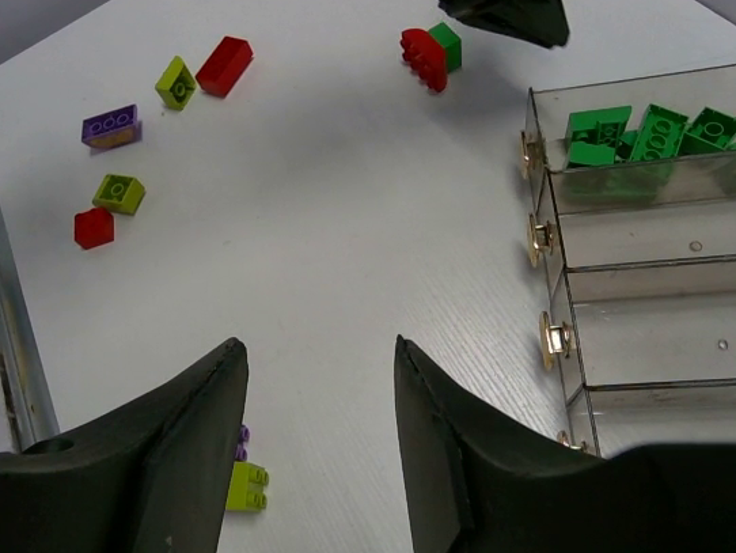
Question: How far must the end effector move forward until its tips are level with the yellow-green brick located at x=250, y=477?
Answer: 0.053 m.

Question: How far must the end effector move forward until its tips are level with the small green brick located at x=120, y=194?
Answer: 0.325 m.

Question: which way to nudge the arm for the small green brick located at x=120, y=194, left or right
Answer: Left.

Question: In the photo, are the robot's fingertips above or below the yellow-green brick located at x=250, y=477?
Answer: Above.

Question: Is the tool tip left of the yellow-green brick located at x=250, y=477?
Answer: Nope.

